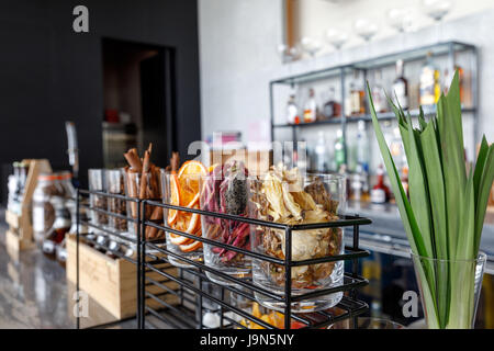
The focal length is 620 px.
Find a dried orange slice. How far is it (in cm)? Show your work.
Position in the image: (173, 199)
Edges: (170, 225), (175, 174)
Span in the image = √((175 − 170)² + (225 − 174)²) = 51 px
Actual span ≈ 4.7 cm
Depth = focal length × actual span / span in the image = 620 × 4.7 / 51 = 57.1 cm
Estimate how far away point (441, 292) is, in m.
0.437
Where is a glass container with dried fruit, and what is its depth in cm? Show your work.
Position in the image: (305, 244)
Edges: (294, 168), (302, 312)
Span in the image = √((302 − 294)² + (312 − 168)²) = 144 px
Actual span ≈ 10.7 cm
Depth = focal length × actual span / span in the image = 620 × 10.7 / 144 = 46.1 cm
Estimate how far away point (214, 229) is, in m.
0.520
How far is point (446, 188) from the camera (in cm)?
43.1
